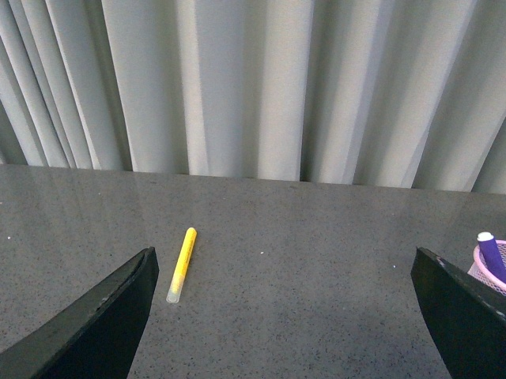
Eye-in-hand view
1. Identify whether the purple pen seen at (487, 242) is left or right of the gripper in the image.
Right
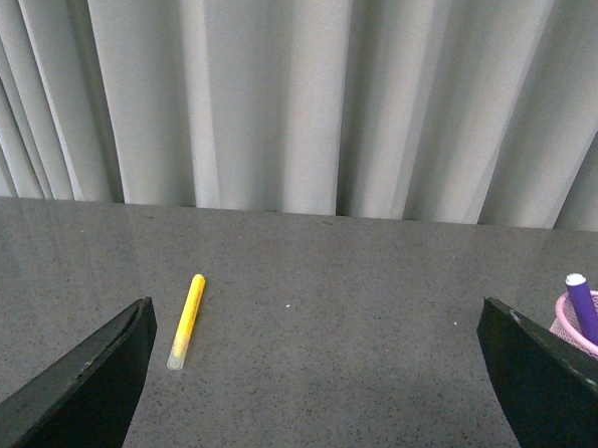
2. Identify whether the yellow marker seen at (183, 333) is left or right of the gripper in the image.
Left
